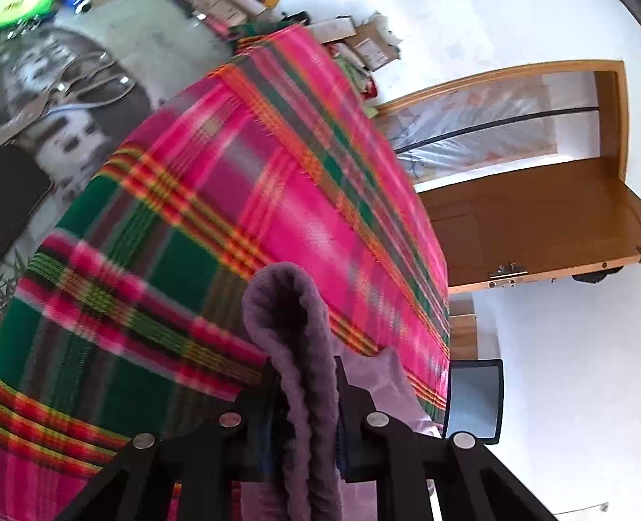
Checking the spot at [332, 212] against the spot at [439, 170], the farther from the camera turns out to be the spot at [439, 170].
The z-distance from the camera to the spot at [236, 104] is 0.201 metres.
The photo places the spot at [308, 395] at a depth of 0.090 metres.
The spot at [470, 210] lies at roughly 1.574 metres from the camera.
